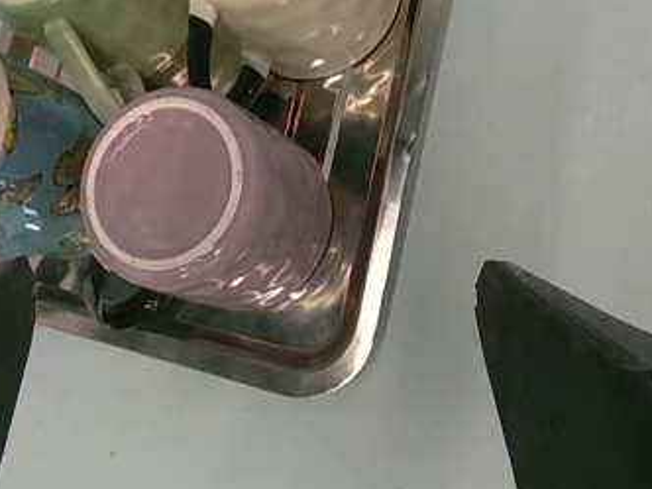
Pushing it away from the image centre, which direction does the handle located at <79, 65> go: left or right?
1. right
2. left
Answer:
2. left
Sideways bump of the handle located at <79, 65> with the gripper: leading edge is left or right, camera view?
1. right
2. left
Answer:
2. left
